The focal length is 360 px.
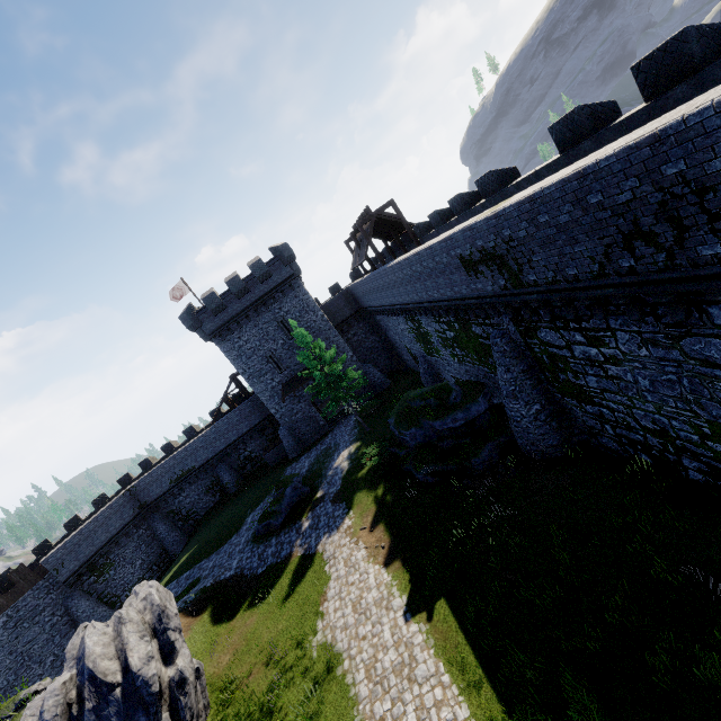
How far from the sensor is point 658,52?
27.4ft

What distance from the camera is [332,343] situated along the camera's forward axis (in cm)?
3550

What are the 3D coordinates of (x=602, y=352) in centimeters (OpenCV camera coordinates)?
(711, -25, 1060)

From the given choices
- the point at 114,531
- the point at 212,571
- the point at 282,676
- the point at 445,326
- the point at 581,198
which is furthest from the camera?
the point at 114,531

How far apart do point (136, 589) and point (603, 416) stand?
1904 centimetres

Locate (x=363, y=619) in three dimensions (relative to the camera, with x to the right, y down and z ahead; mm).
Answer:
(110, 10113, 14102)

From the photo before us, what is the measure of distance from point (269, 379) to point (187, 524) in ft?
62.3

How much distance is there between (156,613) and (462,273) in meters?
17.0

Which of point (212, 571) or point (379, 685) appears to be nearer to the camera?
point (379, 685)

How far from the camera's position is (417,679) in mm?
11008

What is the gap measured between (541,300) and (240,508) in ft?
99.6

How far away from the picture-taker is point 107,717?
10805 millimetres

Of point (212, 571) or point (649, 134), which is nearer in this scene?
point (649, 134)

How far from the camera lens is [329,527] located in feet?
68.8

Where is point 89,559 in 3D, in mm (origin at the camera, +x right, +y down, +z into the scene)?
(-24802, 18202, 33000)

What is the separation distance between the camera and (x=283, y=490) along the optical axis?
25688mm

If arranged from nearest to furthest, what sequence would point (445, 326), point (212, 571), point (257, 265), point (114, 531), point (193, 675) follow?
1. point (193, 675)
2. point (445, 326)
3. point (212, 571)
4. point (257, 265)
5. point (114, 531)

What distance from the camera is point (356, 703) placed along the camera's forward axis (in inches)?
452

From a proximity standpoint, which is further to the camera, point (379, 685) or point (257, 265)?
point (257, 265)

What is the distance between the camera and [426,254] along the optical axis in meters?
15.5

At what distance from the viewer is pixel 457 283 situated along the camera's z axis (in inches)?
577

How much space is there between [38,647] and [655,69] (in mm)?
49613

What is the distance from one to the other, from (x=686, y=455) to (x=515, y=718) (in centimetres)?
831
